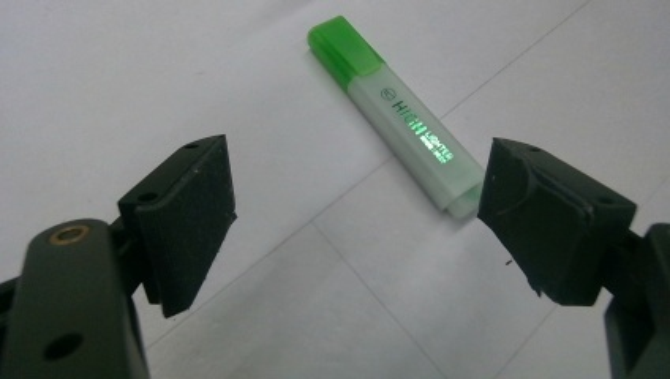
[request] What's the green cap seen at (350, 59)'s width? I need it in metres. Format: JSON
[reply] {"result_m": 0.023}
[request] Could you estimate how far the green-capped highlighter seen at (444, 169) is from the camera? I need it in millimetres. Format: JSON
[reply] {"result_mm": 144}
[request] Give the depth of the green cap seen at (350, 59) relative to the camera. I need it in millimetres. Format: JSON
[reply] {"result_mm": 167}
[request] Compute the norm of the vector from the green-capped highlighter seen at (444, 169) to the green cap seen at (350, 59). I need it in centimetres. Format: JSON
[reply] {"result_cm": 7.1}
